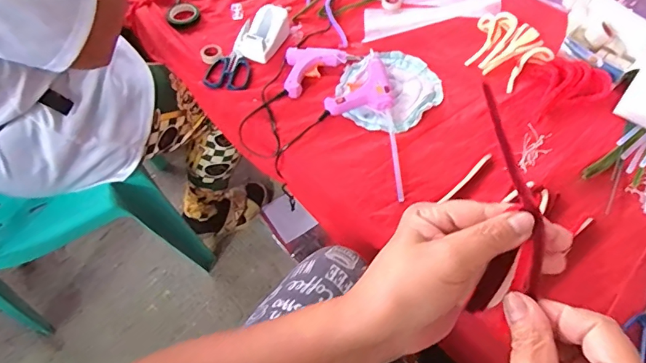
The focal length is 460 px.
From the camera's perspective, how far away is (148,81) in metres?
0.787

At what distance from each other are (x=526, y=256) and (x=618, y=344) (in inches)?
2.49

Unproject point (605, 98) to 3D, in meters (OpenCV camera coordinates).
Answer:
(0.428, -0.125, 0.695)

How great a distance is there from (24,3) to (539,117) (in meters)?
0.723

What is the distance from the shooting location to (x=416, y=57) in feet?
2.581

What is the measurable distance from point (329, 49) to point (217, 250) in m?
0.622

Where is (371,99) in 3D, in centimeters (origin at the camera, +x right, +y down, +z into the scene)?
(7.7, -12.9, 72.3)

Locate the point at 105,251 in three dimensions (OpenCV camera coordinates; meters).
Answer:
(-0.576, 0.185, 1.214)

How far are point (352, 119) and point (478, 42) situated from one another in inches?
10.18

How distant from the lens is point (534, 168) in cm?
66.5

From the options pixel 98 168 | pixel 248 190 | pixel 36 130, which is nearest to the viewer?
pixel 36 130

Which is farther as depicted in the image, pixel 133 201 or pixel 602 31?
pixel 133 201

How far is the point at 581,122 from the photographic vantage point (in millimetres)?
693

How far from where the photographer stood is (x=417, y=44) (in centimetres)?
79.8

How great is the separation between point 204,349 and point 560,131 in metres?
0.597

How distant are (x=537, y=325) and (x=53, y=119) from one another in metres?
0.698

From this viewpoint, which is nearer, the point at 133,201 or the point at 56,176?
the point at 56,176

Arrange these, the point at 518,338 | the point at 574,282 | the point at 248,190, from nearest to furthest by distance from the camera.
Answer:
the point at 518,338 < the point at 574,282 < the point at 248,190

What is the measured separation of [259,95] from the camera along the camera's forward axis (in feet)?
2.462

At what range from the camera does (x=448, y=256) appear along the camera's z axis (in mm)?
264

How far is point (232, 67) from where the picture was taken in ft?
2.598

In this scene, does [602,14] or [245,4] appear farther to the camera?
[245,4]

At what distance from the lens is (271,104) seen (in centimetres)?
73.4
